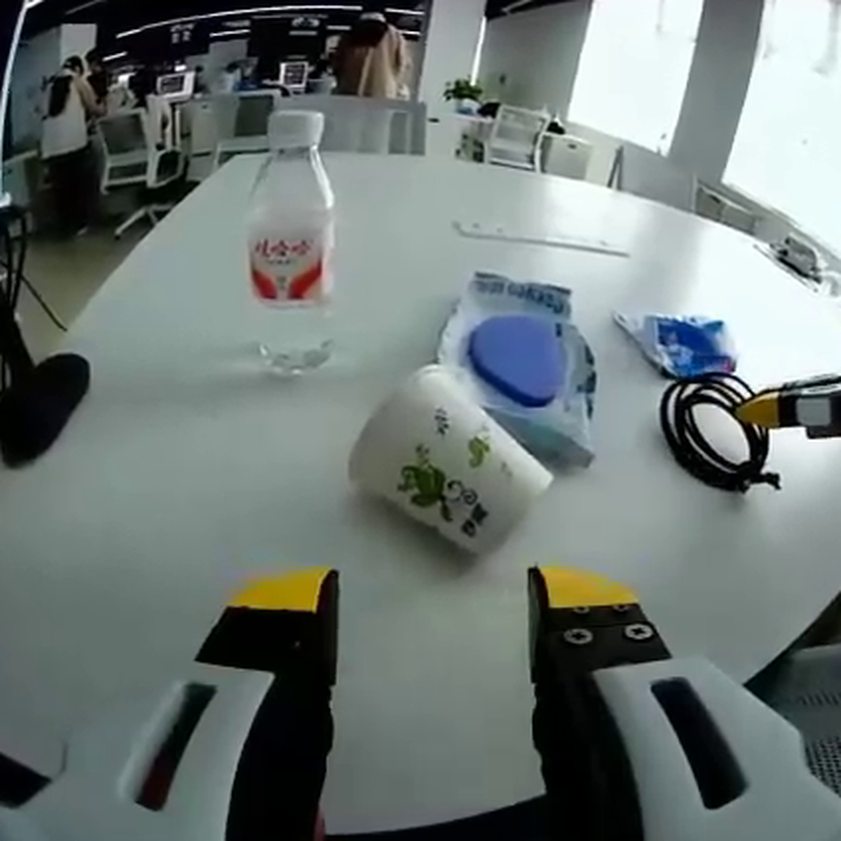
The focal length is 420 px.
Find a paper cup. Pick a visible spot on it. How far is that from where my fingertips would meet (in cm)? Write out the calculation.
Where the fingertips would meet: at (426, 550), depth ~ 12.4 cm
Paper cup: at (428, 452), depth ~ 17.9 cm
Ahead = object depth - fingertip depth = 17.9 - 12.4 = 5.5 cm
Right of the fingertips ~ 0.0 cm
Down from the fingertips ~ -2.3 cm
Total distance = sqrt(ahead**2 + right**2 + down**2) = sqrt(5.5**2 + 0.0**2 + (-2.3)**2) = 6.0 cm
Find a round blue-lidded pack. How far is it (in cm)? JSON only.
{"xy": [515, 351], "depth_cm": 31.7}
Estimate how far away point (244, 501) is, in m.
0.202
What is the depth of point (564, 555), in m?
0.205
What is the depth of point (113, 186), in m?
1.882
